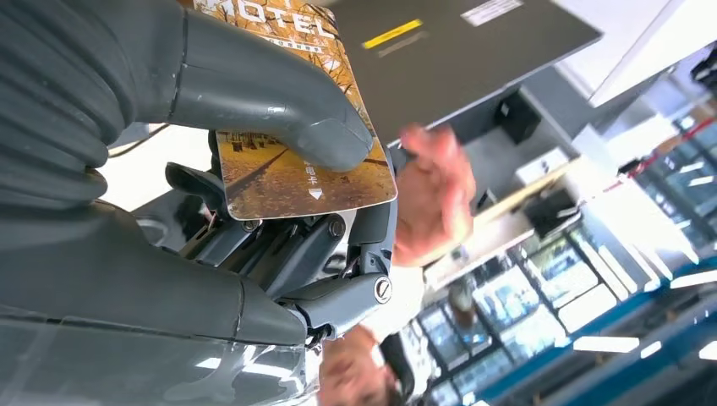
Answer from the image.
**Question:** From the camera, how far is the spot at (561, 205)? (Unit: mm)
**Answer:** 3146 millimetres

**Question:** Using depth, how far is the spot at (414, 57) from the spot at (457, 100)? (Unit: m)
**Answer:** 0.082 metres

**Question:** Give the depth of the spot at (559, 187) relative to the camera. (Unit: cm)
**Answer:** 320.2 centimetres

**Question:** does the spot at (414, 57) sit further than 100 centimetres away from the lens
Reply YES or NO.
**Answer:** NO

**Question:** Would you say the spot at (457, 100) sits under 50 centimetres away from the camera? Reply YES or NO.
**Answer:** YES

